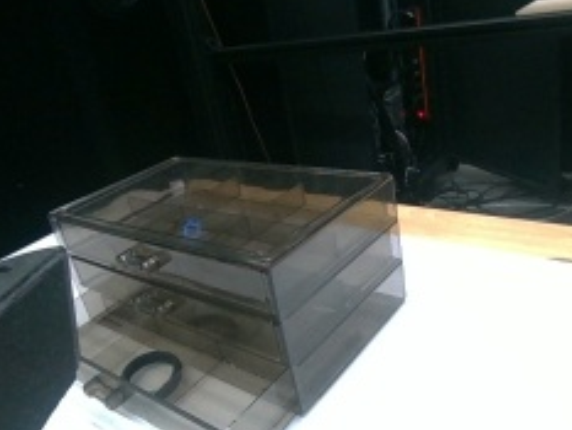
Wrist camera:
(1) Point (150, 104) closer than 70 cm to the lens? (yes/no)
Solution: no
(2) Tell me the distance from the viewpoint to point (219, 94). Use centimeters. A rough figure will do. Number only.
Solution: 155
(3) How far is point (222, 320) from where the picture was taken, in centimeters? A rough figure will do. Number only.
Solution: 33
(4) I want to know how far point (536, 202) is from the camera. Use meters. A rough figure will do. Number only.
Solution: 1.95
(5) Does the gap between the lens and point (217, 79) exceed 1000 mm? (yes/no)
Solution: yes
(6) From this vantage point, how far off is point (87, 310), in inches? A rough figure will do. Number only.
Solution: 17
